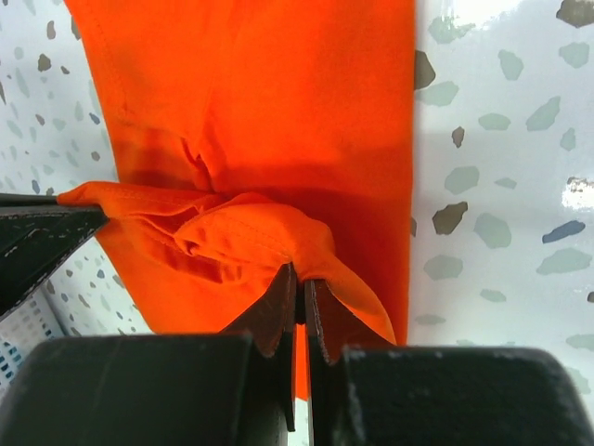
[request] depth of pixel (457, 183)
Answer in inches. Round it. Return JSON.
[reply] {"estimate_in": 7}
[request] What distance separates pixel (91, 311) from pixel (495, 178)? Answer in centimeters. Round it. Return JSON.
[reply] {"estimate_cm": 42}
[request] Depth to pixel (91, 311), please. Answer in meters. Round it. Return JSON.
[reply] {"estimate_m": 0.41}
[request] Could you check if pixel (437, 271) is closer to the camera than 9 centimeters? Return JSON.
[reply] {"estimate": false}
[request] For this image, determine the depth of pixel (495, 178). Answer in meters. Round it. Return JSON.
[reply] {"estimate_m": 0.16}
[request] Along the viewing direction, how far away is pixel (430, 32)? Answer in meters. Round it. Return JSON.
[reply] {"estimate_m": 0.15}
